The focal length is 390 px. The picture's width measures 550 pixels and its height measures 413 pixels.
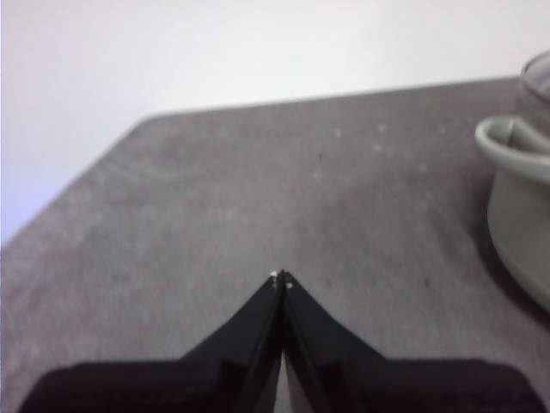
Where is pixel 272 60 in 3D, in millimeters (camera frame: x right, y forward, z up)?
(-16, 718, 268)

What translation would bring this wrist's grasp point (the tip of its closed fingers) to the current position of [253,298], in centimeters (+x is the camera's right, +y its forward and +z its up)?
(-0.8, -2.3, 0.1)

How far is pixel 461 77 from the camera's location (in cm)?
72.6

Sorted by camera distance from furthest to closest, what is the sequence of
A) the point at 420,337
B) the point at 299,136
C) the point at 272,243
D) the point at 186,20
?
the point at 186,20 > the point at 299,136 > the point at 272,243 > the point at 420,337

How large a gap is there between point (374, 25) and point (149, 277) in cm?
57.5

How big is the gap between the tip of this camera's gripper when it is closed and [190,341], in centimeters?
17.8

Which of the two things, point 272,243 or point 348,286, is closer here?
point 348,286

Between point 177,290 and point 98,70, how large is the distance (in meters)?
0.578

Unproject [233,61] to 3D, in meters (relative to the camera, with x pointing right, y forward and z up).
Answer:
(-0.089, 0.721, 0.268)

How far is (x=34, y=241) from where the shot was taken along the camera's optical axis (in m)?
0.428

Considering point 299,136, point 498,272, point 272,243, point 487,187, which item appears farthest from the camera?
point 299,136

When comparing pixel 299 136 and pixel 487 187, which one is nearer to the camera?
pixel 487 187

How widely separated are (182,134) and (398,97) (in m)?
0.380

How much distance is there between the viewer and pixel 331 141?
0.558 meters

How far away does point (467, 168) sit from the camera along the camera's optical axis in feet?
1.462

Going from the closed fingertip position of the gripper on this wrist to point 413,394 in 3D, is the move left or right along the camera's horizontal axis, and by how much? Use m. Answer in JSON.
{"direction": "right", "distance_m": 0.018}

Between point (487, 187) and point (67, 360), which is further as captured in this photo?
point (487, 187)

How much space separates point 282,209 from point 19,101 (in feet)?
2.133

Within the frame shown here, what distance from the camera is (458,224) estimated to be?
0.361m

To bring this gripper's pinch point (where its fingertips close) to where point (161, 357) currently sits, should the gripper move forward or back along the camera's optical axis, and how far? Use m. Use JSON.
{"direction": "forward", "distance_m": 0.141}

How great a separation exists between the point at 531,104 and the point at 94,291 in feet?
1.178

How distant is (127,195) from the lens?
19.38 inches

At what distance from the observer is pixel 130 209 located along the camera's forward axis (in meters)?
0.460

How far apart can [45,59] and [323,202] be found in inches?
24.73

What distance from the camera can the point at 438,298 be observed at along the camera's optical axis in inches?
11.45

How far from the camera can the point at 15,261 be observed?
399mm

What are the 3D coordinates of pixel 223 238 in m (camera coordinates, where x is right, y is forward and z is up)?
(-0.057, 0.386, -0.032)
